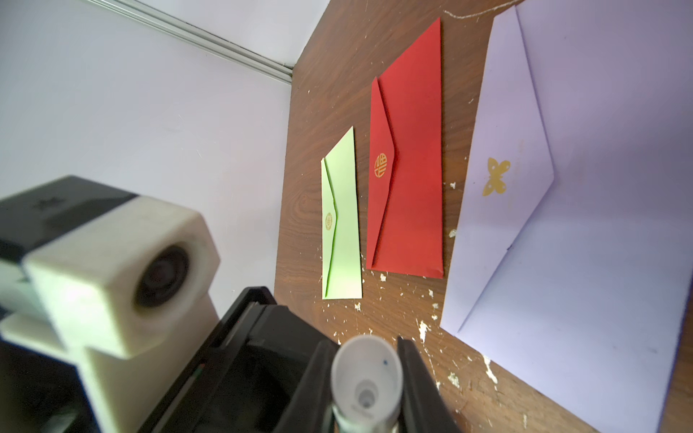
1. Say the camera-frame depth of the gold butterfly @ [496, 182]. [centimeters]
That's 18.3 centimeters.
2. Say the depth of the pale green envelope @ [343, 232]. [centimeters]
That's 38.2 centimeters.
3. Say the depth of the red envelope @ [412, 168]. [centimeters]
That's 26.6 centimeters.
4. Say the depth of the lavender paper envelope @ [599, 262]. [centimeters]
That's 12.9 centimeters.
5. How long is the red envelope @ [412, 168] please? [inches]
It's about 9.8 inches long.
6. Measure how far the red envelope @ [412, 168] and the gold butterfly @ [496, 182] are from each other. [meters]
Best guess: 0.098 meters.
